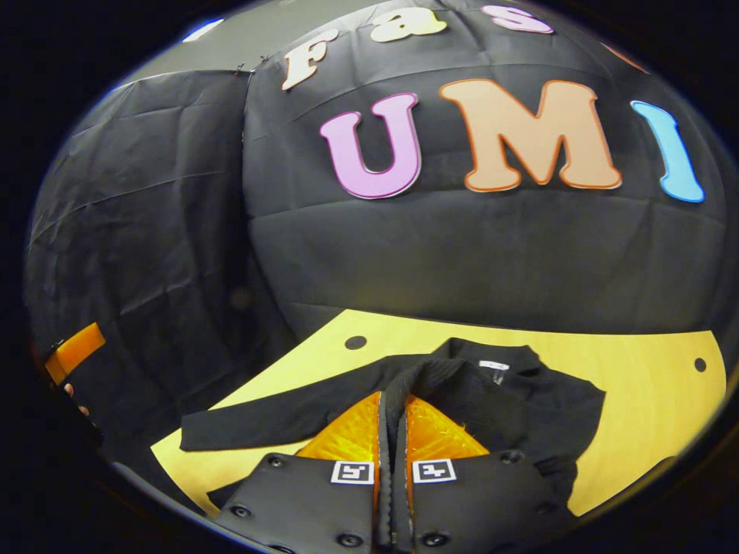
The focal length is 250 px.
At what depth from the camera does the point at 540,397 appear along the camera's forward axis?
27.3 centimetres

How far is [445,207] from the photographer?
1.728 feet

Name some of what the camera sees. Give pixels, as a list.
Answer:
- yellow table (653,377)

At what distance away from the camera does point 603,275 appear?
364mm

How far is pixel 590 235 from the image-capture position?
362mm

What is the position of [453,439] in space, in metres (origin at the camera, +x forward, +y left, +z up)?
(0.077, -0.032, -0.072)

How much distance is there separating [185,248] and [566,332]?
45.06 inches

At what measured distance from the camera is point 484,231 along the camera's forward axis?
49.9 centimetres

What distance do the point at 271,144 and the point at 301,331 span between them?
84.9cm

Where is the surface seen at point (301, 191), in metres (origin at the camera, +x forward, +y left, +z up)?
(0.733, 0.212, 0.306)

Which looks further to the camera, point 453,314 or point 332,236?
point 332,236

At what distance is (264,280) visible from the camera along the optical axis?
100.3 cm

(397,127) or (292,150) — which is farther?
(292,150)

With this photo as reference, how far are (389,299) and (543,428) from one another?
0.547 metres

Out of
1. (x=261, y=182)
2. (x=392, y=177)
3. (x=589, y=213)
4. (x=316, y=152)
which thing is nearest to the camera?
(x=589, y=213)

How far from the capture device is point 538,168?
1.234 feet

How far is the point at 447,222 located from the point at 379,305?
1.118 ft

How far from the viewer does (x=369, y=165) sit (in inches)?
23.03
